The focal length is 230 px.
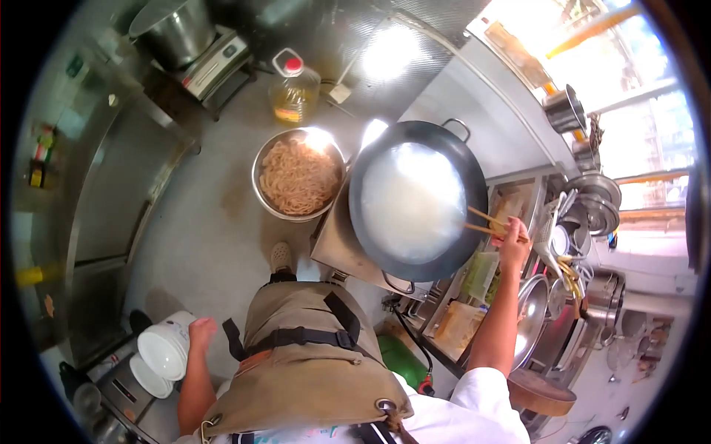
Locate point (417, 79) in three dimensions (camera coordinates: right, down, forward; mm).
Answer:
(250, -560, 792)

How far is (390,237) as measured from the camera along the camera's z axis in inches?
24.47

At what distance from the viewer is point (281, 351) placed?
0.264 meters

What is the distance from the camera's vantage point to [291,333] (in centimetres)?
32.1

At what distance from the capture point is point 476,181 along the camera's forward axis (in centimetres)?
60.9

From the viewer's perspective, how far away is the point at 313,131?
85.7 centimetres

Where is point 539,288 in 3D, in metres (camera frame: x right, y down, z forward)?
(0.677, 0.266, 0.612)

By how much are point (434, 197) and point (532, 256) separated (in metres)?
0.536

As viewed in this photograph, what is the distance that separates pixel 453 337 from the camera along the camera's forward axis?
0.850 metres

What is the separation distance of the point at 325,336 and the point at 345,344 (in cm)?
3.4

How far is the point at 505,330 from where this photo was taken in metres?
0.340

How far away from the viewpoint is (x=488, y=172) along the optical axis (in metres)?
1.015

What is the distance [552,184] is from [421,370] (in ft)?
3.557

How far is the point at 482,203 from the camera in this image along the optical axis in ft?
1.998

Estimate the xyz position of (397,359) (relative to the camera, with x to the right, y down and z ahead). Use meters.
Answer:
(0.208, 0.738, 0.994)

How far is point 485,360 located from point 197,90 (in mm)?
1444
